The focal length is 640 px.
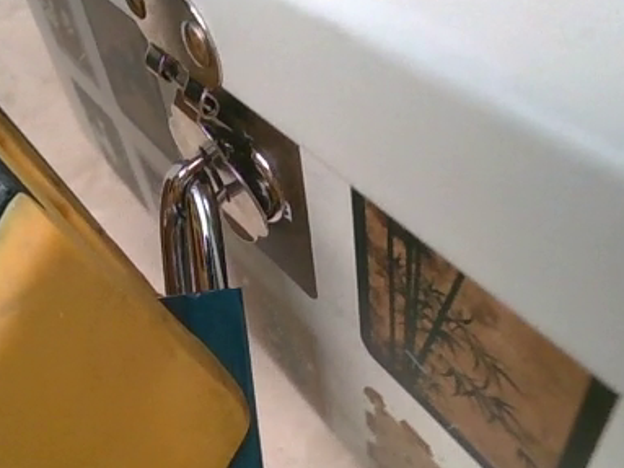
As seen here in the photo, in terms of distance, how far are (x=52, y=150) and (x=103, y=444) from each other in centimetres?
24.5

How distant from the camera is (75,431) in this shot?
0.185ft

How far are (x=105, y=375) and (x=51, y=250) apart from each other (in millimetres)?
14

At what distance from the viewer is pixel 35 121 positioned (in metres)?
0.30

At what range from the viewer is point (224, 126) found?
8.7 cm

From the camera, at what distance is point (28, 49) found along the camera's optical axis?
0.33m

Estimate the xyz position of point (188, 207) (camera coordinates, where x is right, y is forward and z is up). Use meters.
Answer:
(-0.017, 0.086, 0.003)

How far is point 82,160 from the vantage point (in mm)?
268

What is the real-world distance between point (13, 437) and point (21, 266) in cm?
1.6

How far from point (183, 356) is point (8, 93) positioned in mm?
304

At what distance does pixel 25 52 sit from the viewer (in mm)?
335

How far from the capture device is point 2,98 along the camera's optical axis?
1.041 ft

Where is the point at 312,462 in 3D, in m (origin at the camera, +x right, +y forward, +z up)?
(0.000, 0.165, -0.060)

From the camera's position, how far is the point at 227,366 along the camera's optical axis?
0.08 meters

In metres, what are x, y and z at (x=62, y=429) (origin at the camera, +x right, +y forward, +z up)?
(-0.023, 0.055, -0.018)

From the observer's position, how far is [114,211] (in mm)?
242

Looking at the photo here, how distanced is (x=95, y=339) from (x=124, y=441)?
0.52 inches
